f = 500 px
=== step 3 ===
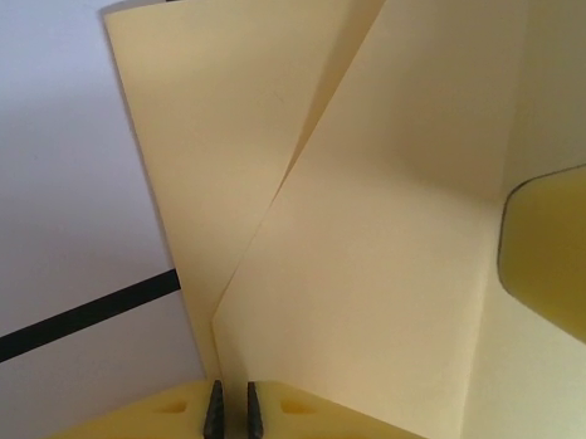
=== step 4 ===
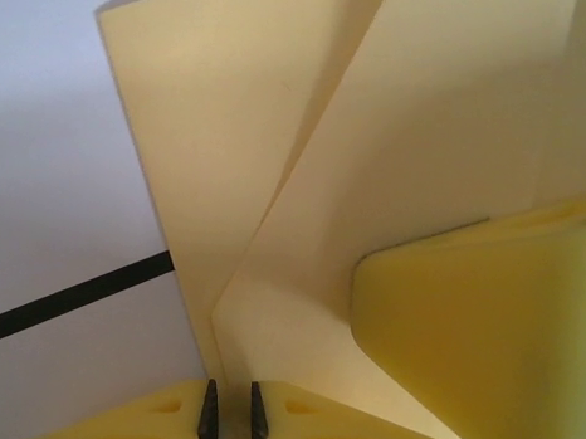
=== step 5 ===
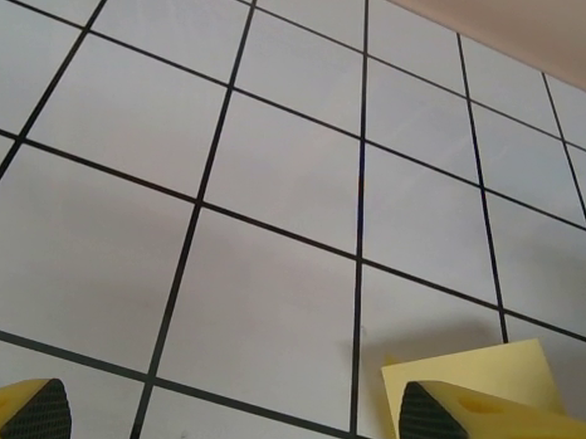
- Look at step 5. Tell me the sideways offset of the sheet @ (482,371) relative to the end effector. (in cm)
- It comes to 12.2cm to the right.
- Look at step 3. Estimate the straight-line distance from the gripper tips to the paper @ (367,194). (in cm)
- 4.9cm in a straight line.
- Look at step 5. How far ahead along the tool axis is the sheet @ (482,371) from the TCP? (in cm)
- Around 11.6cm to go.
